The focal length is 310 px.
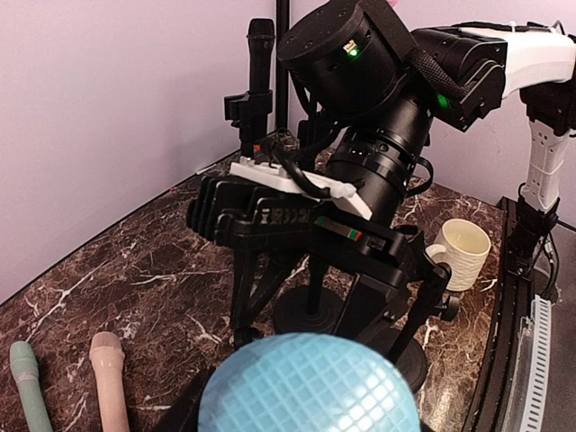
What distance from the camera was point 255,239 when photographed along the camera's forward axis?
12.2 cm

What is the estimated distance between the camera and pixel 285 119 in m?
1.00

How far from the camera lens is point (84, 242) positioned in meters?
0.57

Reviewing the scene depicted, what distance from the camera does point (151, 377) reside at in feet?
0.28

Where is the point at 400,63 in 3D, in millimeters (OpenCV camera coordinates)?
(74, -95, 165)

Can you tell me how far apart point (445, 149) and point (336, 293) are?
546 millimetres

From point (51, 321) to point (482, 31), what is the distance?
683mm

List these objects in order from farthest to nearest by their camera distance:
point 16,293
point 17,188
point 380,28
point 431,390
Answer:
point 16,293
point 17,188
point 380,28
point 431,390

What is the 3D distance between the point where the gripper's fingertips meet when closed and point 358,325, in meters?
0.07

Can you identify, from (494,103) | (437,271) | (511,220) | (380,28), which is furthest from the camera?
(511,220)

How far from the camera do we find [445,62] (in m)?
0.17

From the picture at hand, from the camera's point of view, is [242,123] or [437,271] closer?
[437,271]

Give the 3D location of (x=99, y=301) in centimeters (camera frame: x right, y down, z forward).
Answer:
(-29.8, 13.9, 43.6)

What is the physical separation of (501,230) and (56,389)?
887 mm

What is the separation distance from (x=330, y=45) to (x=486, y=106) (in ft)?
0.41

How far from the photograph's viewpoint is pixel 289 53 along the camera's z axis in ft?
0.51

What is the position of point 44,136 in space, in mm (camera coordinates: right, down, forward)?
(-415, -143, 421)

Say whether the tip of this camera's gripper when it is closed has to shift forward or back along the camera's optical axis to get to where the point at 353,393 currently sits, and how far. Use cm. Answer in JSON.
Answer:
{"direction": "back", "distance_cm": 2.7}

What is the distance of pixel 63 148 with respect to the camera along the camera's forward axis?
46.2cm

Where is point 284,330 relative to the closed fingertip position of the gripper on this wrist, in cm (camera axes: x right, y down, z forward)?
(0.4, 9.9, 30.7)

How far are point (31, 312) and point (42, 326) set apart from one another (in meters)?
0.05

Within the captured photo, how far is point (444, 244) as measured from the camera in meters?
0.44

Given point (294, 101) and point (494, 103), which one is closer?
point (494, 103)

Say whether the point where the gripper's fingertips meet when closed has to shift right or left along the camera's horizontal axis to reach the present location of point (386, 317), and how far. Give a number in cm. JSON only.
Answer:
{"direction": "right", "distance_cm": 6.2}

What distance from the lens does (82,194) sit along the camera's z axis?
1.736 ft

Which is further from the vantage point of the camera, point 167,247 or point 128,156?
point 128,156

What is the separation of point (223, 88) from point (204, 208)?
71.6 cm
